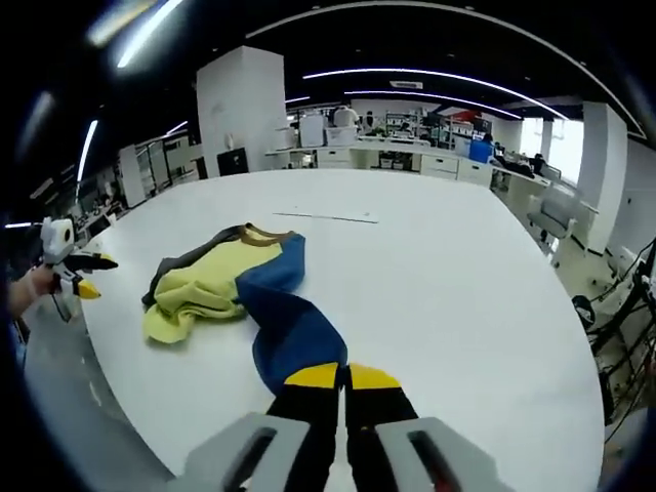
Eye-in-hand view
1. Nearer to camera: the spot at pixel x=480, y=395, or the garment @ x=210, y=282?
Looks like the spot at pixel x=480, y=395.
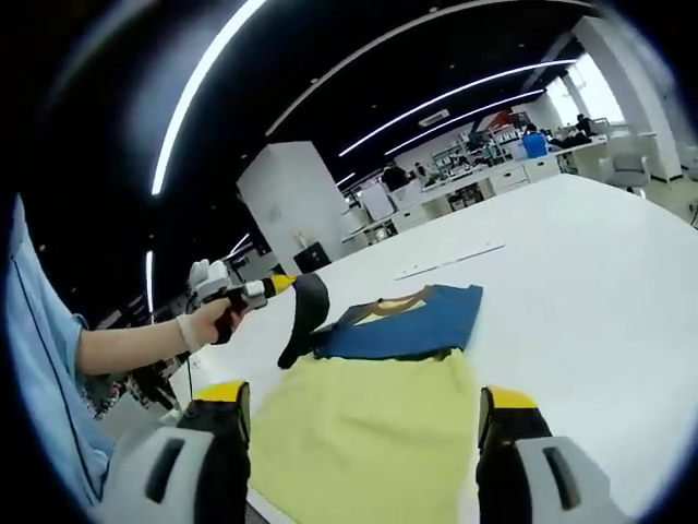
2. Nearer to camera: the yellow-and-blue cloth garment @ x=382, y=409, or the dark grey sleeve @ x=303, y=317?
Looks like the yellow-and-blue cloth garment.
